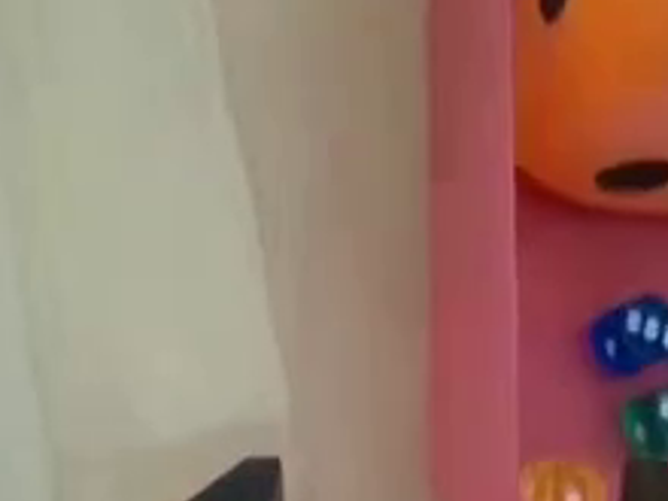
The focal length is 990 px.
pixel (53, 393) camera range: 7 inches
pixel (469, 311) depth value: 7 inches
viewer distance to pixel (204, 235): 8 inches
pixel (581, 31) depth estimate: 6 inches
pixel (53, 393) distance from pixel (581, 31): 5 inches
